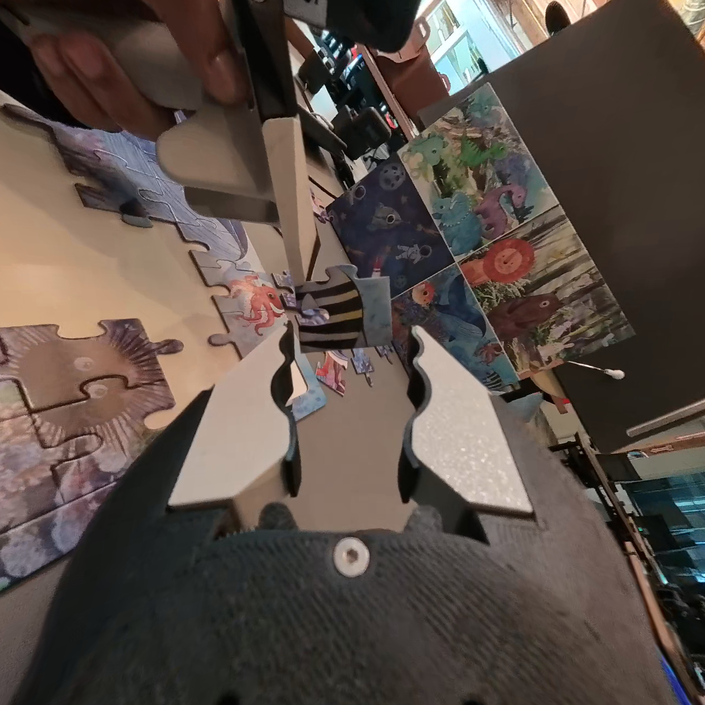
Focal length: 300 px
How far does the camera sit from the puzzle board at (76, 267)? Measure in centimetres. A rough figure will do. 14 centimetres.
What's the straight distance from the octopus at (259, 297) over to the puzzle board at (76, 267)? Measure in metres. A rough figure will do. 0.10 metres.
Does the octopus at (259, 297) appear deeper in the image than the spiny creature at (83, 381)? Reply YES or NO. YES.
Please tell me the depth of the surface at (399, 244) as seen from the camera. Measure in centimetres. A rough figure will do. 36 centimetres.
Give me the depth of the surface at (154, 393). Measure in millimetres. 140 millimetres.
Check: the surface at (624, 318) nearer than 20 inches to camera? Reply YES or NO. YES.
